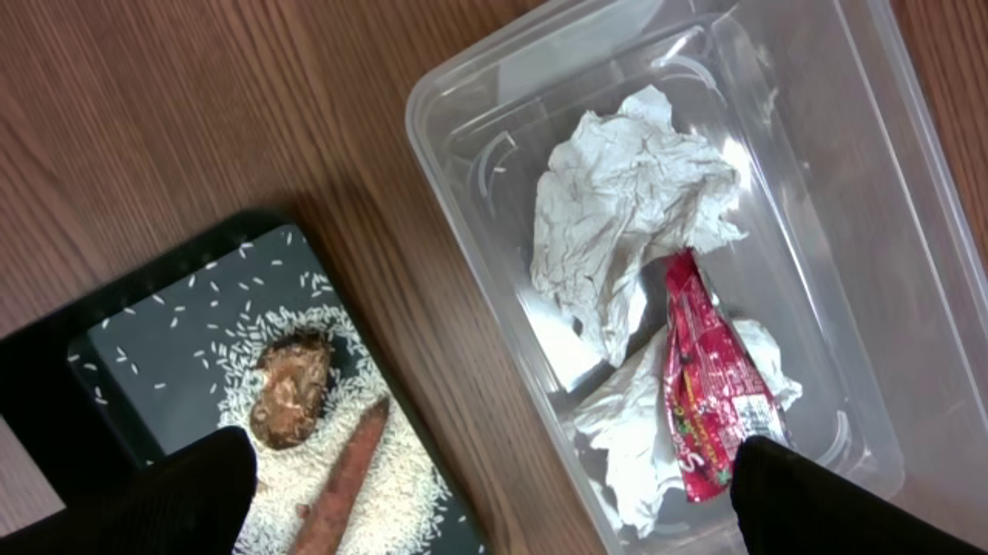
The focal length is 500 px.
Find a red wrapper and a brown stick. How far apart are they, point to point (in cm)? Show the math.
Red wrapper: at (721, 407), depth ≈ 27.3 cm
Brown stick: at (362, 446), depth ≈ 29.4 cm
Difference across the image ≈ 20.4 cm
Depth difference = 29.4 - 27.3 = 2.1 cm
Distance = √(difference across the image² + depth difference²) = √(20.4² + 2.1²) = 20.5 cm
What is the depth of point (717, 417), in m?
0.27
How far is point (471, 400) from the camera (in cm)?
31.1
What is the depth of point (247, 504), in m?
0.10
